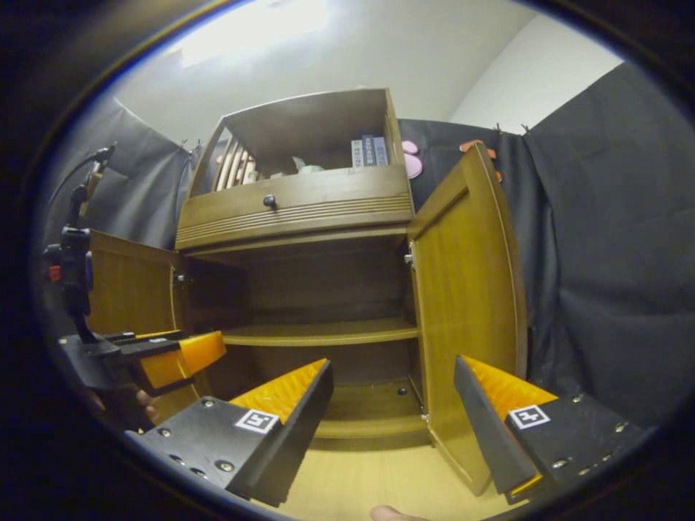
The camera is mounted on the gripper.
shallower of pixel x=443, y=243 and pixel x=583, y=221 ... pixel x=443, y=243
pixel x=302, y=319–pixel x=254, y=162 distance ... 75.5 centimetres
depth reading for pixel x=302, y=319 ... 78.2 centimetres
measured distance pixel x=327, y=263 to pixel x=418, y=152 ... 67.2 centimetres
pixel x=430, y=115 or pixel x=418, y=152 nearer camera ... pixel x=418, y=152
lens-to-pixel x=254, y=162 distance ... 87.1 centimetres
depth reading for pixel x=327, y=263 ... 79.7 centimetres
